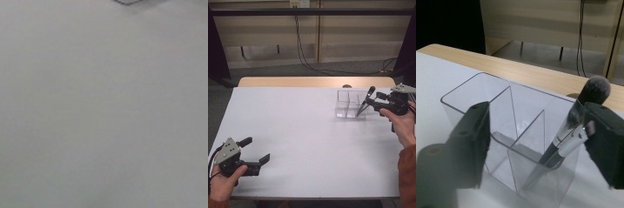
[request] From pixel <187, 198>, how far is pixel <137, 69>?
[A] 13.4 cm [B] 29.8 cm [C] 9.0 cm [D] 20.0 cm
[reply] [A]
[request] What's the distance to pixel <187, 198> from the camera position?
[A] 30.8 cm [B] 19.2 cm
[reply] [B]
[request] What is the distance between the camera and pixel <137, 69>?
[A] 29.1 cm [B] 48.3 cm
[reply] [A]
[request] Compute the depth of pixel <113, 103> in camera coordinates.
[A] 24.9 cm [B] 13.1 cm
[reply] [A]
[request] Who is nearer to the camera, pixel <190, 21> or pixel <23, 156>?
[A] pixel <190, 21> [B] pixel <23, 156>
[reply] [B]
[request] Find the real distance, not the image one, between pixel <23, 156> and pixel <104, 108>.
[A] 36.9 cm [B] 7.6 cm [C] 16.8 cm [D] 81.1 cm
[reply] [B]
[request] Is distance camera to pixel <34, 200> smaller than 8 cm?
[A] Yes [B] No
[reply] [B]
